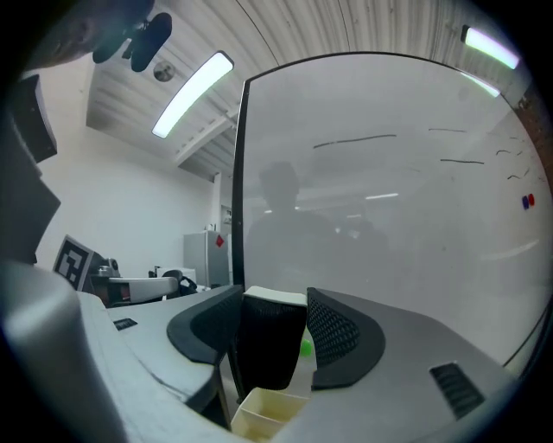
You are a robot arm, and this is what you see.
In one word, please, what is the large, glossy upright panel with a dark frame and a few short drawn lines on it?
whiteboard

Estimate how far the surface at x=202, y=108 lies from the whiteboard at pixel x=389, y=224 in the physical scene.
Approx. 85.2 inches

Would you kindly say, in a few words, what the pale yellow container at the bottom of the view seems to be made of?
plastic

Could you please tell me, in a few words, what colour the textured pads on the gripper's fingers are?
black or dark grey

If I'm looking through this camera, how far away is the surface at x=194, y=202?
Approx. 88.1 inches

Is it the surface at x=179, y=279 or the surface at x=385, y=135 that's closer to the camera?
The surface at x=385, y=135

